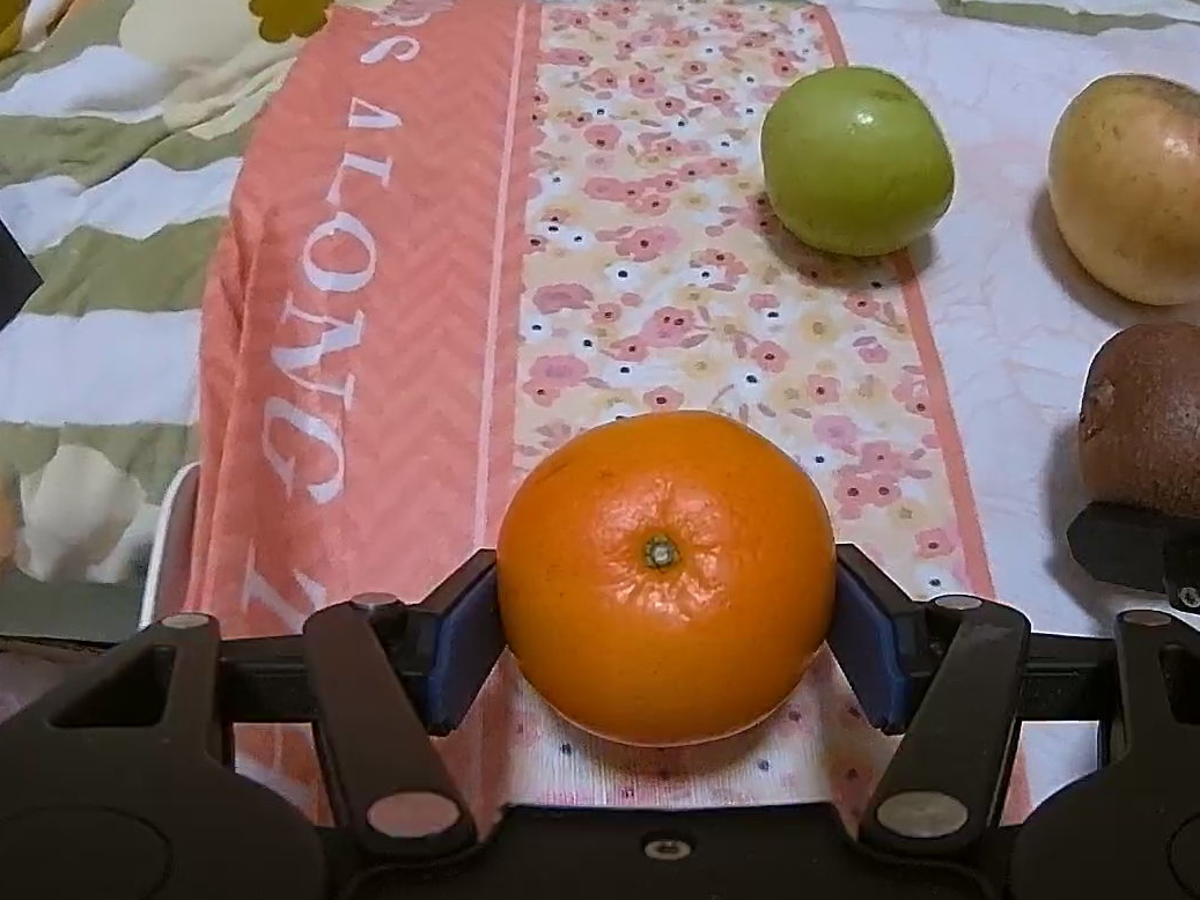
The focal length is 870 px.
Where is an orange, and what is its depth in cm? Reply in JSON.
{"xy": [668, 548], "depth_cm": 12.6}
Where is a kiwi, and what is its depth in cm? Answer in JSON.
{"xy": [1182, 429], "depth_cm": 16.1}
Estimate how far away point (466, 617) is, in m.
0.121
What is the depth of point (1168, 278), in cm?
21.0
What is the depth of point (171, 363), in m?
0.431
